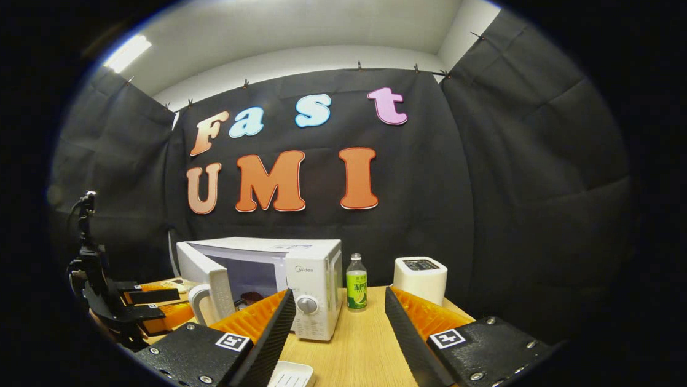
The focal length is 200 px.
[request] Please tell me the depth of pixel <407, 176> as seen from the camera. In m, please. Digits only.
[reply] 0.81
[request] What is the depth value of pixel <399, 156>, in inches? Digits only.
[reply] 32
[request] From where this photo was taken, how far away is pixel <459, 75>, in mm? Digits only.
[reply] 764
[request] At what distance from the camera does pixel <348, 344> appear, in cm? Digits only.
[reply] 30
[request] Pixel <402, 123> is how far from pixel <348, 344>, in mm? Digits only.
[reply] 972
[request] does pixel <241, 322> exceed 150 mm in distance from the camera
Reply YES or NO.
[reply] NO.
